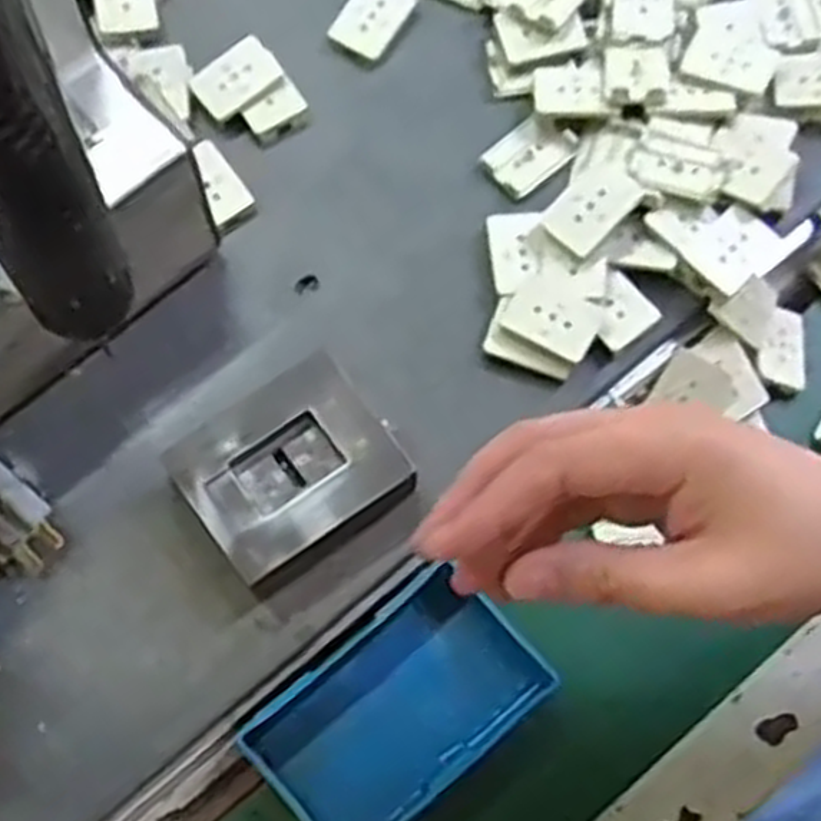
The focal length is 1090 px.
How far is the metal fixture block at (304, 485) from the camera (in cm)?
44.0
